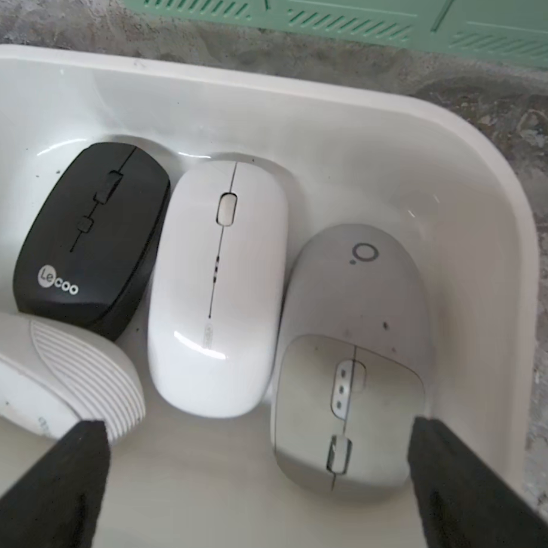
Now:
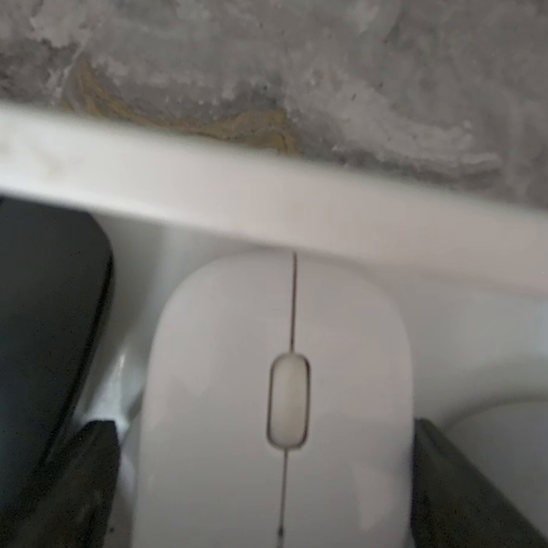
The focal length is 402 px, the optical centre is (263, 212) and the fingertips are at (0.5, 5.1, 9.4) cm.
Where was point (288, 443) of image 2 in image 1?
[224, 224]
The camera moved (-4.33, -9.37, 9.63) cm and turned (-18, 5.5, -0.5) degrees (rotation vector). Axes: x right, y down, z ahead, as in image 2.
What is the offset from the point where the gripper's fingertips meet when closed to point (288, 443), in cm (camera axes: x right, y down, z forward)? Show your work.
In image 1: (224, 224)
Lens distortion: small
With the camera's turn undone = (224, 224) rotated by (18, -5.5, 0.5) degrees = (182, 93)
Shift in y = 93 - 443 = -350 px
Pixels from centre = 93 - 212 = -119 px
Depth = (focal length * move down - pixels from centre * move ahead) / shift = (402 * (-9.37) - (-119) * 9.63) / (-350) = (-3766.74 - (-1145.97)) / (-350) = -2620.77 / (-350) = 7.5 cm
Right of the camera ~ 0.5 cm
Down from the camera ~ 4.0 cm
From the fingertips = (right, down, depth) - fingertips = (0.5, 4.0, 7.5) - (0.5, 5.1, 9.4) = (0.0, -1.1, -1.9) cm
Between the fingers? no
